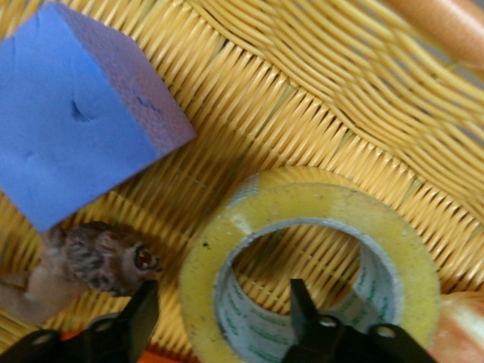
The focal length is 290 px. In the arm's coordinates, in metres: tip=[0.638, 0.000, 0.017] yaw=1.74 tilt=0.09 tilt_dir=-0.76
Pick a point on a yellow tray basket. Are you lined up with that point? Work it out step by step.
Yellow tray basket: pixel (330, 85)
Spot straight below the gripper: (224, 289)
Gap right in the image ≈ 0.052 m
Gap up in the image ≈ 0.108 m
Image right, in the arm's axes = (cos(yaw), sin(yaw)) = (cos(1.74), sin(1.74)) = (-0.168, 0.986)
Image up, in the arm's axes = (-sin(yaw), cos(yaw)) = (-0.986, -0.168)
Move = gap right · image right + gap up · image up = 0.052 · (-0.168, 0.986) + 0.108 · (-0.986, -0.168) = (-0.115, 0.033) m
Target = tip + move = (0.638, 0.000) + (-0.115, 0.033) = (0.523, 0.033) m
Distance to move = √((-0.115)² + 0.033²) = 0.120 m
Lined up (within 0.02 m)? 0.120 ≥ 0.02, so no
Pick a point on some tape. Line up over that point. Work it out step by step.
Tape: pixel (395, 290)
Spot straight below the gripper: (224, 289)
Gap right in the image ≈ 0.078 m
Gap up in the image ≈ 0.020 m
Image right, in the arm's axes = (cos(yaw), sin(yaw)) = (cos(1.74), sin(1.74)) = (-0.168, 0.986)
Image up, in the arm's axes = (-sin(yaw), cos(yaw)) = (-0.986, -0.168)
Move = gap right · image right + gap up · image up = 0.078 · (-0.168, 0.986) + 0.020 · (-0.986, -0.168) = (-0.033, 0.074) m
Target = tip + move = (0.638, 0.000) + (-0.033, 0.074) = (0.605, 0.074) m
Distance to move = √((-0.033)² + 0.074²) = 0.081 m
Lined up before the move (within 0.02 m)? 0.081 ≥ 0.02, so no
